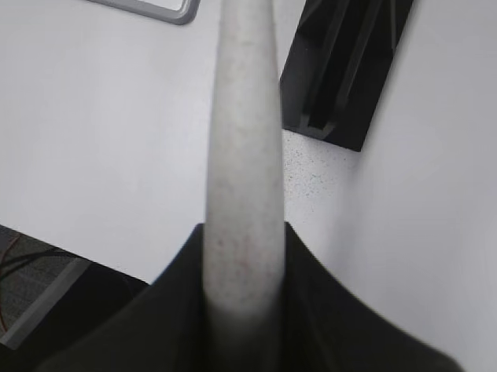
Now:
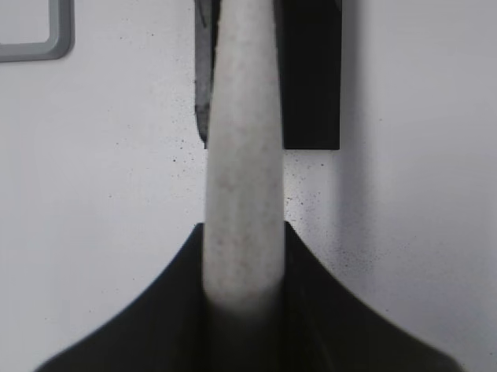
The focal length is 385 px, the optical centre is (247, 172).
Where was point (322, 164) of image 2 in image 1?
[344, 159]
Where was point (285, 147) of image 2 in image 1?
[321, 139]
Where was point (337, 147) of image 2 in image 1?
[359, 149]
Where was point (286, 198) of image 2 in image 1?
[311, 175]
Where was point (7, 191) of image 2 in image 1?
[110, 108]
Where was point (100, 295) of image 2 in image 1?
[155, 203]
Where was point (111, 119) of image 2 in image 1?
[204, 80]
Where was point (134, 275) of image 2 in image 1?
[184, 196]
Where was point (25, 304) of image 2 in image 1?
[97, 193]
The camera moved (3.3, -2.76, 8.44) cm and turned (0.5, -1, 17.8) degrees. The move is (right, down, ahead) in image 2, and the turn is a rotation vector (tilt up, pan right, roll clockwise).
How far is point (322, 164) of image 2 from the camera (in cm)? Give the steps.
Match in image 1: (344, 159)
Lens distortion: small
Without the rotation = (344, 159) rotated by (-0.5, 1, -17.8) degrees = (343, 132)
Disparity in y = 132 - 164 = -32 px
Pixels from centre = 132 - 172 = -40 px
Depth = (focal length · move down - pixels from centre · move ahead) / disparity = (385 · (-2.76) - (-40) · 8.44) / (-32) = (-1062.6 - (-337.6)) / (-32) = -725 / (-32) = 22.7 cm
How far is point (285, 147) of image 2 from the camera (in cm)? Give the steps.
Match in image 1: (321, 139)
Lens distortion: small
Without the rotation = (321, 139) rotated by (-0.5, 1, -17.8) degrees = (315, 120)
Disparity in x = 315 - 285 = 30 px
Pixels from centre = 315 - 247 = 68 px
Depth = (focal length · move right - pixels from centre · move ahead) / disparity = (385 · 3.3 - 68 · 8.44) / 30 = (1270.5 - 573.92) / 30 = 696.58 / 30 = 23.2 cm
